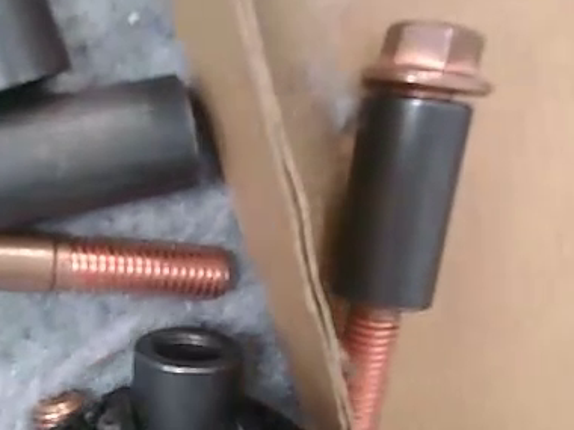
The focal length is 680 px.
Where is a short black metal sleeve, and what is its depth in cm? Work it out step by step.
Location: (411, 138)
Edges: (382, 307), (418, 99)
Apparent span = √((418 - 382)² + (307 - 99)²) = 211 px
Actual span ≈ 3.8 cm
Distance from the camera = focal length · actual span / apparent span = 680 · 3.8 / 211 = 12.2 cm
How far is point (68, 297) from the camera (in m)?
0.128
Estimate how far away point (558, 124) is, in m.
0.149
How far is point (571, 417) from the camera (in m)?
0.169
